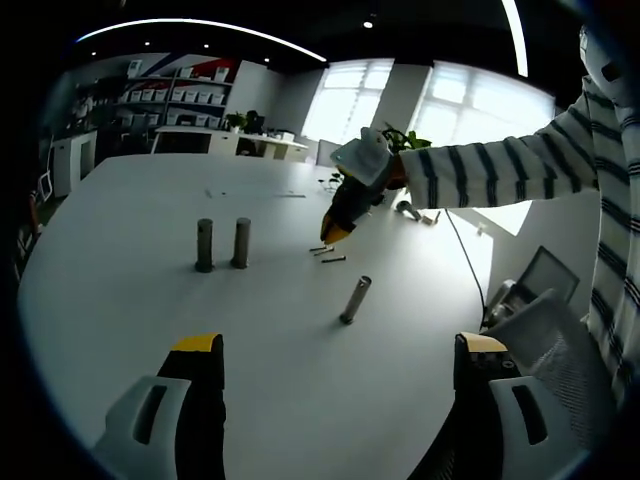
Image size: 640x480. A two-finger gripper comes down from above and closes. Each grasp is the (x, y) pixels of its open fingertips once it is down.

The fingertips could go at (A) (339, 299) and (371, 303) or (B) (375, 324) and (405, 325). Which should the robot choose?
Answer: A

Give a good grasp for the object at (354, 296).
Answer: [[334, 294], [375, 305]]

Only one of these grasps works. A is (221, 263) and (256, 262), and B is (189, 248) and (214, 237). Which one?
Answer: B

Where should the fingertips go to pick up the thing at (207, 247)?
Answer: [[189, 245], [220, 245]]

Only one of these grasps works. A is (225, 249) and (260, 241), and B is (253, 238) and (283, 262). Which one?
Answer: A

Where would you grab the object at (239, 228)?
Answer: [[226, 240], [257, 244]]

